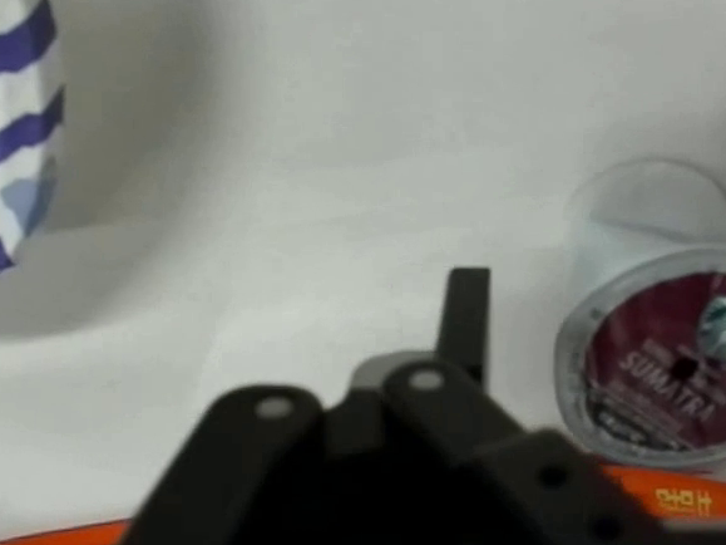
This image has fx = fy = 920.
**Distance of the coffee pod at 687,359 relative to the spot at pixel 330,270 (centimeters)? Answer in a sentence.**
The distance of the spot at pixel 330,270 from the coffee pod at 687,359 is about 8.2 centimeters.

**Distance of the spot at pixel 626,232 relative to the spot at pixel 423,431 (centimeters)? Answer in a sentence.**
The distance of the spot at pixel 423,431 from the spot at pixel 626,232 is about 7.2 centimeters.

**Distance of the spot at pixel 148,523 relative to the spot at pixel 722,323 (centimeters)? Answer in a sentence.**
The distance of the spot at pixel 722,323 from the spot at pixel 148,523 is about 9.8 centimeters.

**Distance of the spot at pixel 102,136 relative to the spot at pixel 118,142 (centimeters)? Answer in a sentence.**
The distance of the spot at pixel 118,142 from the spot at pixel 102,136 is about 0.3 centimeters.

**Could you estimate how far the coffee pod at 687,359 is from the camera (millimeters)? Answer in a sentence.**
The coffee pod at 687,359 sits 155 millimeters from the camera.

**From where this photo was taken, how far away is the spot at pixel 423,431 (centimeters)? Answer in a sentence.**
In camera coordinates, the spot at pixel 423,431 has a depth of 11.2 centimeters.

